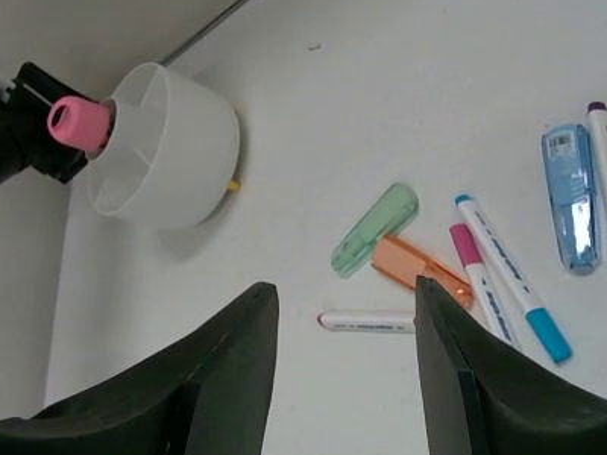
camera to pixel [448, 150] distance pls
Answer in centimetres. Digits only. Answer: 40.4
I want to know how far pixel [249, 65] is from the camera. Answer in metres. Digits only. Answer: 0.624
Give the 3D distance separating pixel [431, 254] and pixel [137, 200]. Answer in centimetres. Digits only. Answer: 27.3
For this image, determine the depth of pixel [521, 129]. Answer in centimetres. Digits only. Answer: 36.5
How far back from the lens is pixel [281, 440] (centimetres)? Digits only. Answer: 46.0
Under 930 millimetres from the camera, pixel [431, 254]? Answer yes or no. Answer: Yes.
